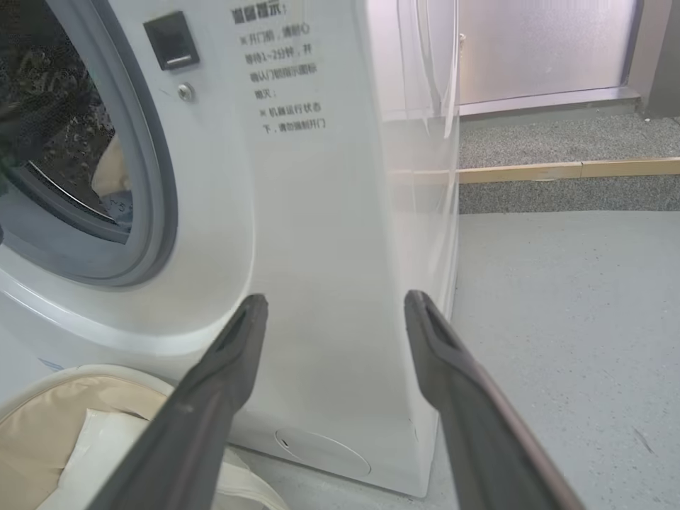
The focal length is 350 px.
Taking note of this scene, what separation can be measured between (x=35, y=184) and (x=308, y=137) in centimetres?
39.8

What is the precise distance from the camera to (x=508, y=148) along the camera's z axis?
2.757ft

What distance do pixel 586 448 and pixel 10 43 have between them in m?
0.837

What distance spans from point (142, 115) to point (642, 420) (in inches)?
24.16

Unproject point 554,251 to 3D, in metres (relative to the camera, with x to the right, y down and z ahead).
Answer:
(0.435, -0.006, 0.705)

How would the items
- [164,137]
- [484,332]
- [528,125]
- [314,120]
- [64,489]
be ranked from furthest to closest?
[528,125]
[484,332]
[64,489]
[164,137]
[314,120]

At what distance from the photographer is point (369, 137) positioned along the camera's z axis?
136mm

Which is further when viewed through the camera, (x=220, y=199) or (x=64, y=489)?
(x=64, y=489)

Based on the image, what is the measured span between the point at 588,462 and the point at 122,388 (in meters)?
0.553

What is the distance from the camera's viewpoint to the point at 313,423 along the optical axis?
0.322 metres

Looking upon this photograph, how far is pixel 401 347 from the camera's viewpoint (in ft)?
0.691

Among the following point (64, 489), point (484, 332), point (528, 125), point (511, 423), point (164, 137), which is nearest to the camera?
point (511, 423)

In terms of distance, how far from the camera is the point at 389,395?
0.817ft

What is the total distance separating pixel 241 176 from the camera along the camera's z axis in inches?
7.44

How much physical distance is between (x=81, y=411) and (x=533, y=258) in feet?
2.588

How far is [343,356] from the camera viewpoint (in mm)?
237

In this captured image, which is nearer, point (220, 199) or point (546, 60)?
point (220, 199)

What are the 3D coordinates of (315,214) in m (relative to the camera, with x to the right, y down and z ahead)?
(-0.012, -0.019, 0.167)

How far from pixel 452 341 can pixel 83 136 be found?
46.2 cm

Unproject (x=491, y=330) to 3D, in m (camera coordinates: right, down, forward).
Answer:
(0.252, 0.126, 0.582)

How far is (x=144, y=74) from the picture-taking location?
0.169 meters

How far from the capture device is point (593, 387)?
47.2 cm
